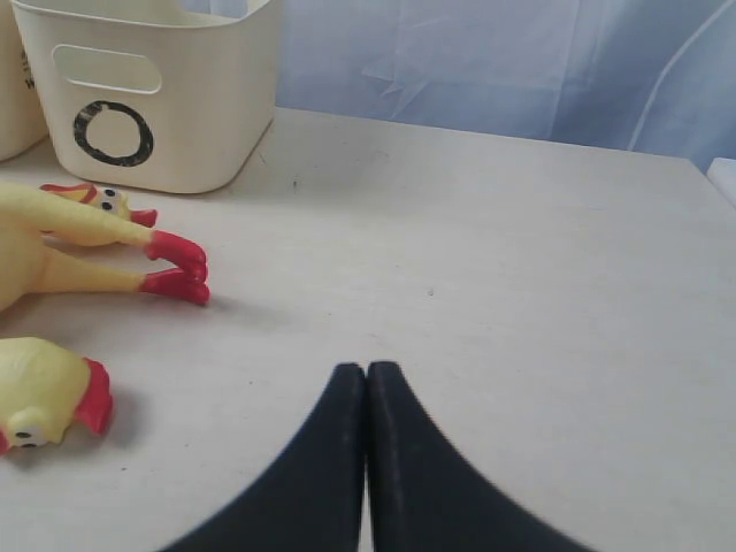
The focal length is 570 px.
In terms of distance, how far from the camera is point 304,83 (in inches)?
31.14

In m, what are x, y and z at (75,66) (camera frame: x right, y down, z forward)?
(-0.221, -0.142, 0.435)

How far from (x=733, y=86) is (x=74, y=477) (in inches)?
32.68

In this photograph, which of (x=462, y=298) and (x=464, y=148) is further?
(x=464, y=148)

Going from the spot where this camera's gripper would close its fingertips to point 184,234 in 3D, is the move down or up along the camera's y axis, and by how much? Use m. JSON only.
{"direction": "up", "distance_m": 0.046}

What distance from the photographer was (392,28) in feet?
2.40

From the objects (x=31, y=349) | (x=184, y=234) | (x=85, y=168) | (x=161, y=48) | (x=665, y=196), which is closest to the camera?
(x=31, y=349)

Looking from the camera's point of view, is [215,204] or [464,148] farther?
[464,148]

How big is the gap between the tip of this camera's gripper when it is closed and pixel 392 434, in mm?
34

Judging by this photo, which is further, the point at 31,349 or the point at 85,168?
the point at 85,168

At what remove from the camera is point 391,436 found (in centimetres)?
8.6

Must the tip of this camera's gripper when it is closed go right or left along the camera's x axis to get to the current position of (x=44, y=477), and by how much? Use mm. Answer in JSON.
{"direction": "left", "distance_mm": 154}

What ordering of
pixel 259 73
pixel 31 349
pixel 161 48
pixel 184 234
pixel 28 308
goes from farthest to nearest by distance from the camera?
1. pixel 259 73
2. pixel 184 234
3. pixel 161 48
4. pixel 28 308
5. pixel 31 349

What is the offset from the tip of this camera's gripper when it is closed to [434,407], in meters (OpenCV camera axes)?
(0.040, 0.059, 0.212)

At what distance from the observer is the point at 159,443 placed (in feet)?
0.97

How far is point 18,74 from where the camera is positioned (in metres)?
0.50

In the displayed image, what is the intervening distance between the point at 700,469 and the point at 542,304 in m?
0.14

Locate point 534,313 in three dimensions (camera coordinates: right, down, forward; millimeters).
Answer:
(122, 45, 414)

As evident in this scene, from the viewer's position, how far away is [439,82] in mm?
763

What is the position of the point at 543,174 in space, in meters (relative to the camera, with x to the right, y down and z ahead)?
(0.188, -0.083, 0.604)

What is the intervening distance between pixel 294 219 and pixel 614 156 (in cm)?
39.9

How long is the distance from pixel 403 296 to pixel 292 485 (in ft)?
1.12

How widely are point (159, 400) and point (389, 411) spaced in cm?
26.0

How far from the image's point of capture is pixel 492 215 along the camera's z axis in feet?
1.72

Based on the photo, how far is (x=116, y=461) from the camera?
0.936 ft

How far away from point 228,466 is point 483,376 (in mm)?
162

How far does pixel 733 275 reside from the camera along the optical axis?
483 millimetres
